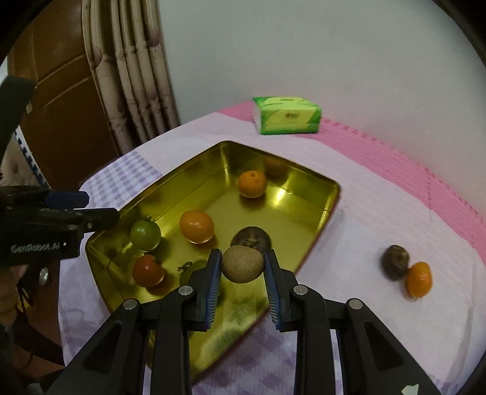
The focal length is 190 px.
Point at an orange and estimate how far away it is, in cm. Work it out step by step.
Position in the image: (196, 224)
Edge pixels: (196, 210), (196, 243)
Size in pixels = 243 - 210 = 33 px
Real size ~ 3.4 cm
Distance from the camera = focal length * real size / size in pixels = 190 * 3.4 / 33 = 19.6 cm
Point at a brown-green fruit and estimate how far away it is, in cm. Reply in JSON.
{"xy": [395, 258], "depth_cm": 13.9}
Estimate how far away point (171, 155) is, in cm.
33.4
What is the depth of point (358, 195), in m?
0.231
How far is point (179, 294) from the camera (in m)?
0.074
